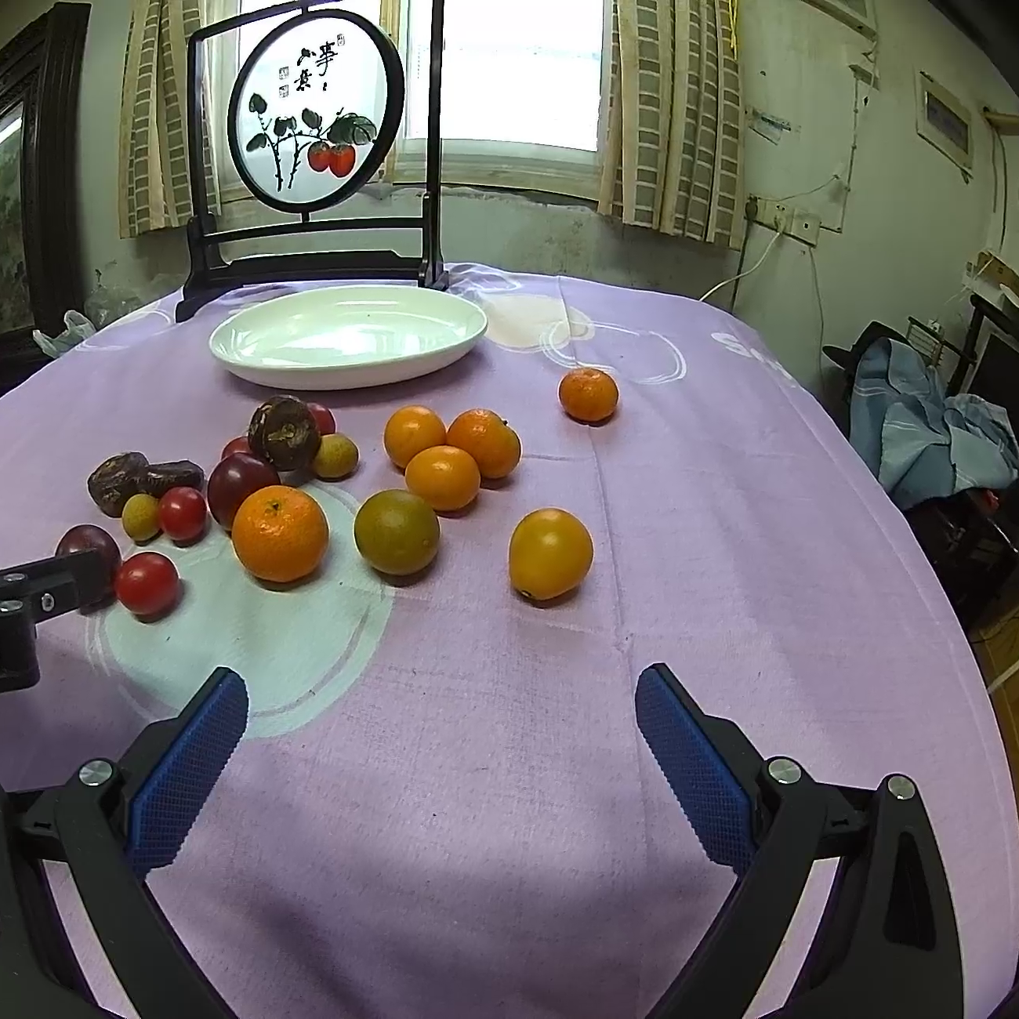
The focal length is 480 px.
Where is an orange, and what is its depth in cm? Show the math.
Pixel: (277, 525)
Edges: (261, 579), (297, 490)
Span in the image = √((297 − 261)² + (579 − 490)²) = 96 px
True span ≈ 4.3 cm
Distance = focal length × true span ÷ span in the image = 480 × 4.3 ÷ 96 = 21.5 cm
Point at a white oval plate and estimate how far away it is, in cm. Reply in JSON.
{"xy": [369, 334], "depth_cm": 45.0}
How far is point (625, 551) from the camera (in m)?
0.236
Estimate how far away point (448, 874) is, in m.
0.126
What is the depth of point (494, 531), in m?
0.248
